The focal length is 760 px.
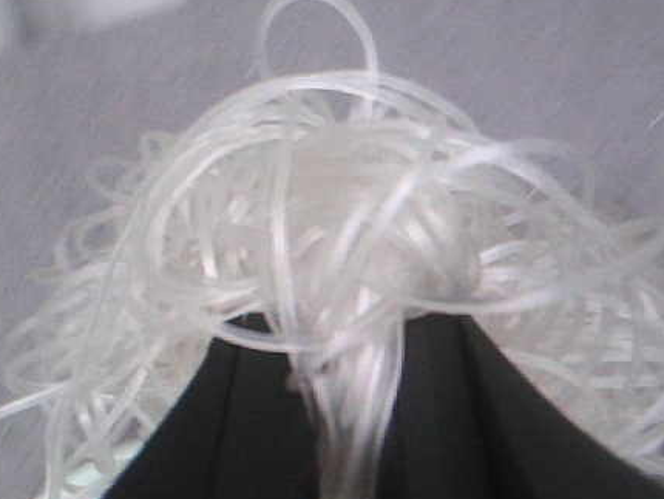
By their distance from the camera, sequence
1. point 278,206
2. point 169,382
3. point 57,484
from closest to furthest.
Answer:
1. point 278,206
2. point 169,382
3. point 57,484

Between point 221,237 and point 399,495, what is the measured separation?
0.196ft

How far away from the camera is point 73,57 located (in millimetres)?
539

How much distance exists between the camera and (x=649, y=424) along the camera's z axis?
27.0 centimetres

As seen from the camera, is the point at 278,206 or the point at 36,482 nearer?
the point at 278,206

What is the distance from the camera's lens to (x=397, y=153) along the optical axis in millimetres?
128

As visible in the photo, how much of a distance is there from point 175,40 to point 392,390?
0.499 meters

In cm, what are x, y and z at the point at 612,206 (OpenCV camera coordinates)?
(16.5, -2.5, 44.3)

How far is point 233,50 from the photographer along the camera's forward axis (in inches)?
21.54

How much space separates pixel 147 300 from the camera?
0.191m

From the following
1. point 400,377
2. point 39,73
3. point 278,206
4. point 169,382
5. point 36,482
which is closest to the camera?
point 400,377

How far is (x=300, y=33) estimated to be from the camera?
0.563 metres

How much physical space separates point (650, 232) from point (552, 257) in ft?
0.955

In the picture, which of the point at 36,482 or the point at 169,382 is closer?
the point at 169,382

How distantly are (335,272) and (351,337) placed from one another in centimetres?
1.2

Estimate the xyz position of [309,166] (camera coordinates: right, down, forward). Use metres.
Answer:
(-0.004, -0.014, 0.129)

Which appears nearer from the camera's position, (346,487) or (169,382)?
(346,487)

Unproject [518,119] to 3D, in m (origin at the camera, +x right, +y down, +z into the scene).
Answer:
(0.124, -0.086, 0.496)

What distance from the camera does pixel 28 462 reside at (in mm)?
341

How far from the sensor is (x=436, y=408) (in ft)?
0.307

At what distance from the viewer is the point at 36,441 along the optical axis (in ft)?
1.140

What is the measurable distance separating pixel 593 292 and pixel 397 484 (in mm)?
122
